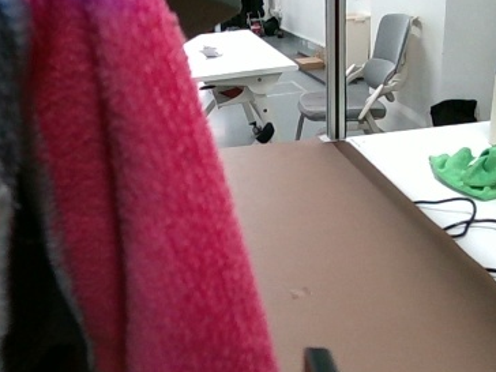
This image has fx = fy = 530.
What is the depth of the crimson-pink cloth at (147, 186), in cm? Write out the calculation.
Real size ≈ 3.9 cm
Endpoints: (45, 218), (219, 164)
Size in pixels = √((219 - 45)² + (218 - 164)²) = 182 px
Distance from the camera = focal length × real size / size in pixels = 530 × 3.9 / 182 = 11.4 cm
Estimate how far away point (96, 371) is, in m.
0.127
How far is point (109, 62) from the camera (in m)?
0.108
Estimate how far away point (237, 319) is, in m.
0.112
